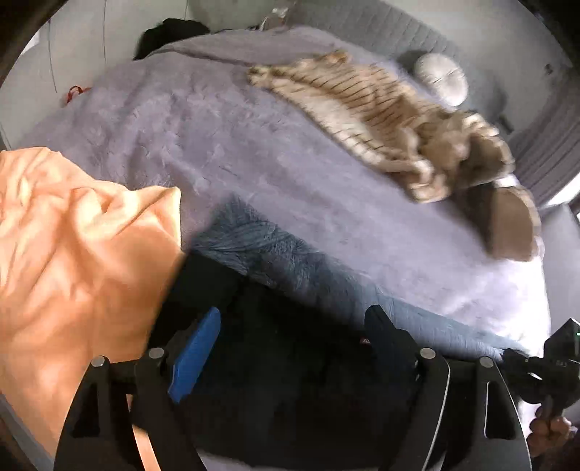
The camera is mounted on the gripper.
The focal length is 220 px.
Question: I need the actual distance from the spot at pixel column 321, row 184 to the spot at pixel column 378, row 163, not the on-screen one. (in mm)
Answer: 134 mm

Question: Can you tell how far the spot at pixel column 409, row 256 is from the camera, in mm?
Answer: 258 mm

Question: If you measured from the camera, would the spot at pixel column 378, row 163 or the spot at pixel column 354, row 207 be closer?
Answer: the spot at pixel column 354, row 207

